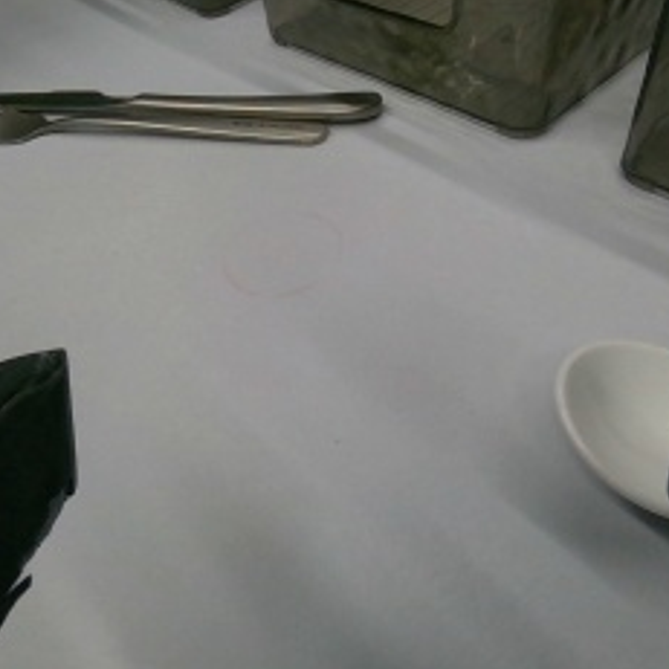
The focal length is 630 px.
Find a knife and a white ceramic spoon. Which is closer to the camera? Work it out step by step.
Knife: at (73, 102), depth: about 28.5 cm
White ceramic spoon: at (624, 377), depth: about 14.4 cm
Compare the depths: 14.4 < 28.5
Closer to the camera: white ceramic spoon
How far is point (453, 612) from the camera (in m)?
0.128
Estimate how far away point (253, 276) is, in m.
0.200
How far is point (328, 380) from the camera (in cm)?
17.0
